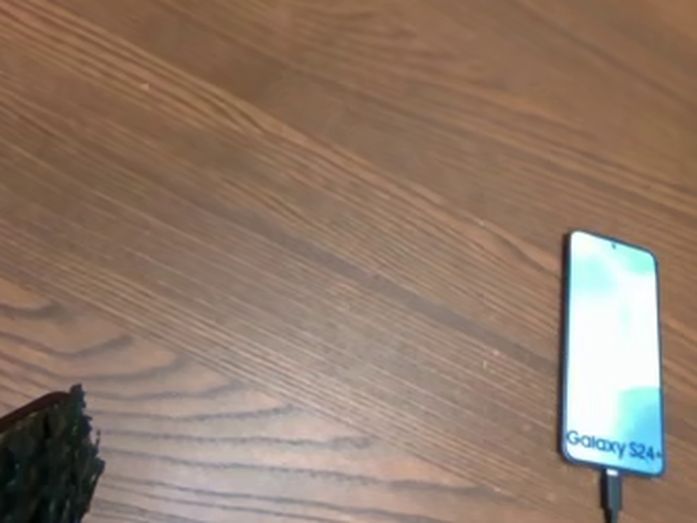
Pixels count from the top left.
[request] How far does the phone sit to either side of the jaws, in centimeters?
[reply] right 12.9cm
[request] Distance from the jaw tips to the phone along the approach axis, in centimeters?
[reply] 29.6cm
